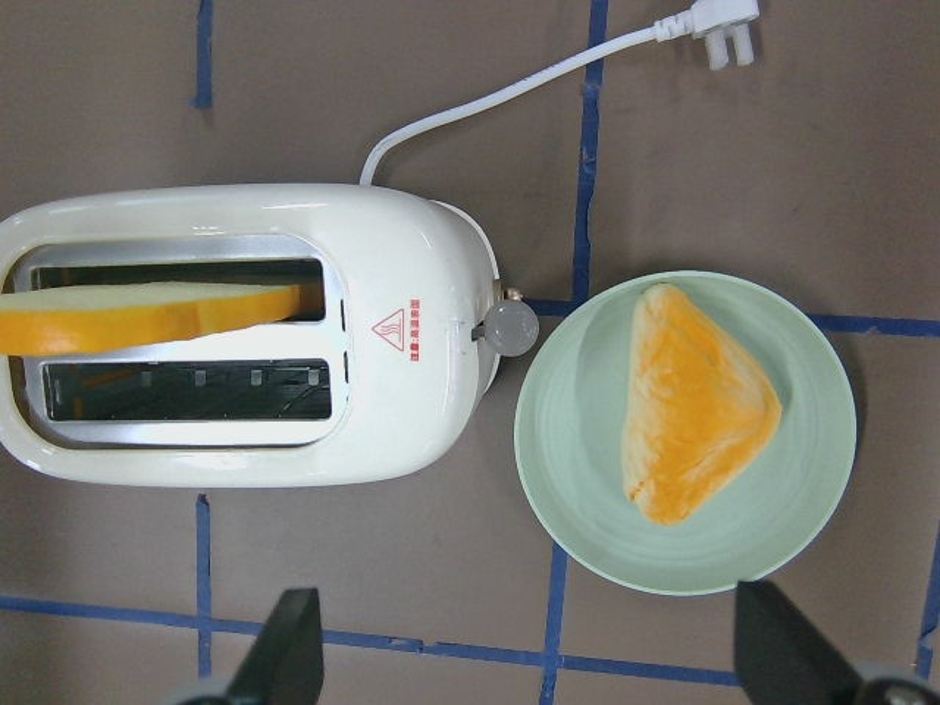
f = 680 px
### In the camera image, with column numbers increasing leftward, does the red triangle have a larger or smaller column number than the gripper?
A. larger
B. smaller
A

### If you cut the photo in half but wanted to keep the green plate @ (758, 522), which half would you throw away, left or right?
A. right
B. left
B

